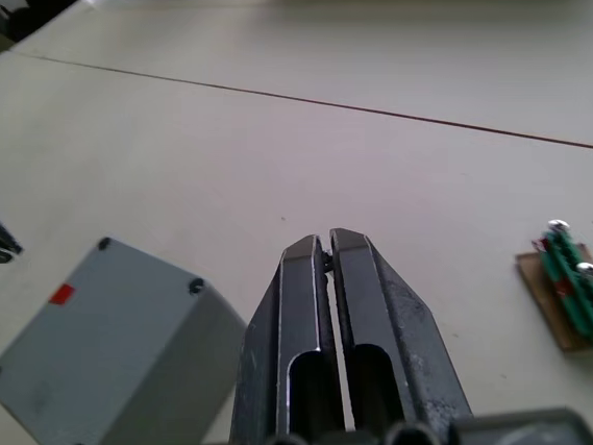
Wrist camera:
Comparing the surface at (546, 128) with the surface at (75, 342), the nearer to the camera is the surface at (75, 342).
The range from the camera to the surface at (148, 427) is 13.7 centimetres.
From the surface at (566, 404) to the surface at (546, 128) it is 14.2 centimetres.
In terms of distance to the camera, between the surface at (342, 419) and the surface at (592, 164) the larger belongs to the surface at (592, 164).
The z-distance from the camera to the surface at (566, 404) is 13.8 centimetres.
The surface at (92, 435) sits 12.1 centimetres from the camera.
